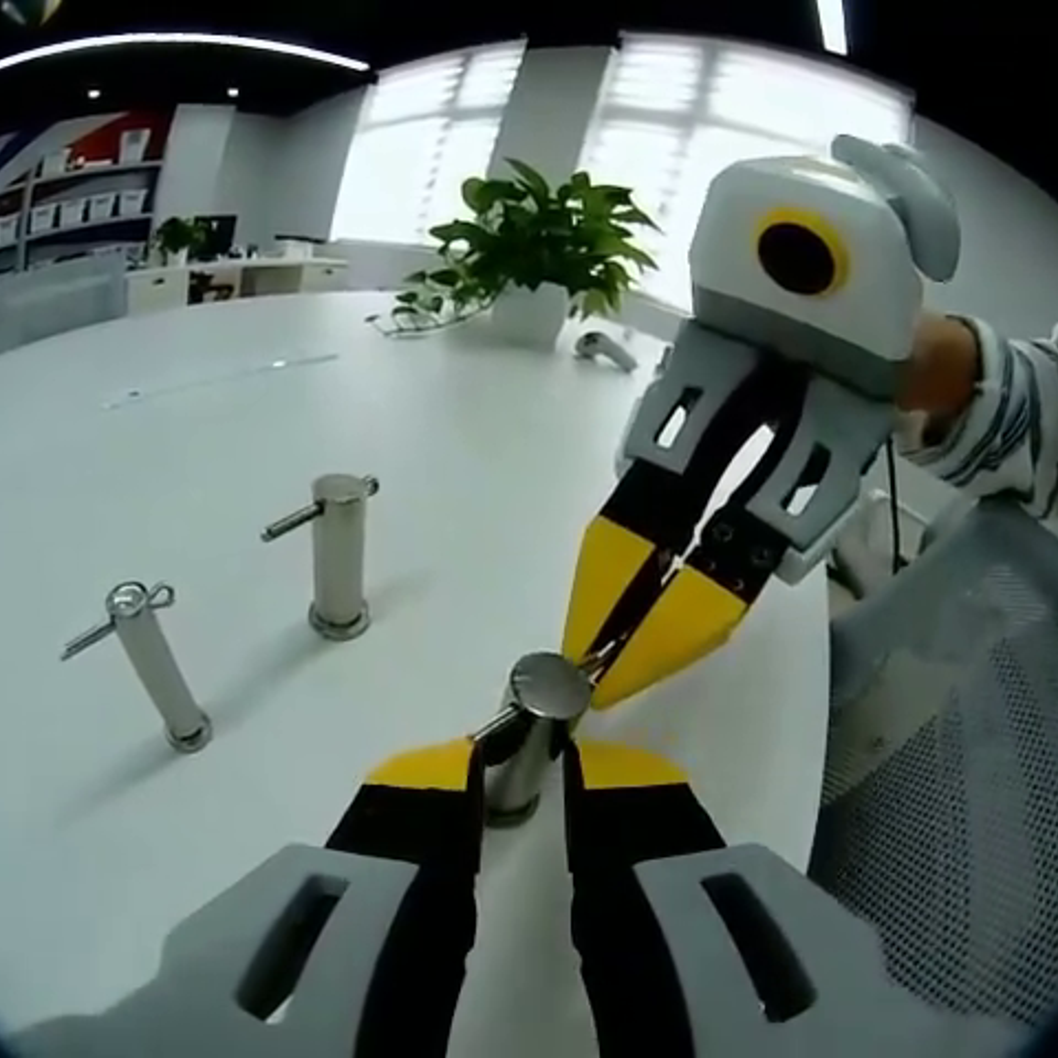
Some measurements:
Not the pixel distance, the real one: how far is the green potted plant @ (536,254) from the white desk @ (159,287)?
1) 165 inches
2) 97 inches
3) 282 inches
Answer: 2
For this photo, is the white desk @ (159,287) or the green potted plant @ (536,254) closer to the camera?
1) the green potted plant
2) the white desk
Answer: 1
